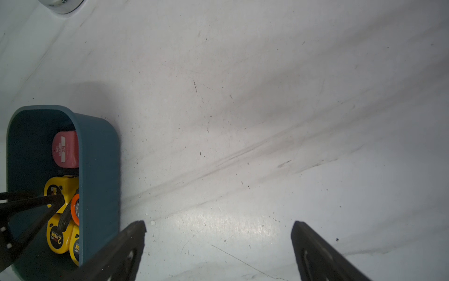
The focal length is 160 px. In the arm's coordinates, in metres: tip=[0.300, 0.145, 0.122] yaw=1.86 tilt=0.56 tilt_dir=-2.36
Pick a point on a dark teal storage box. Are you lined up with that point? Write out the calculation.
Dark teal storage box: pixel (36, 122)
Going straight down, the gripper lands at: (243, 185)
Gap right in the picture ≈ -0.322 m
Gap up in the picture ≈ 0.080 m
Picture right, in the arm's axes = (cos(yaw), sin(yaw)) = (cos(1.86), sin(1.86)) = (-0.285, 0.958)
Picture up, in the arm's axes = (-sin(yaw), cos(yaw)) = (-0.958, -0.285)
Move = gap right × picture right + gap up × picture up = -0.322 × (-0.285, 0.958) + 0.080 × (-0.958, -0.285) = (0.015, -0.331) m
Goal = tip + move = (0.300, 0.145) + (0.015, -0.331) = (0.315, -0.186) m
Length of the move = √(0.015² + (-0.331)²) = 0.331 m
Lined up (within 0.02 m)? 0.331 ≥ 0.02, so no
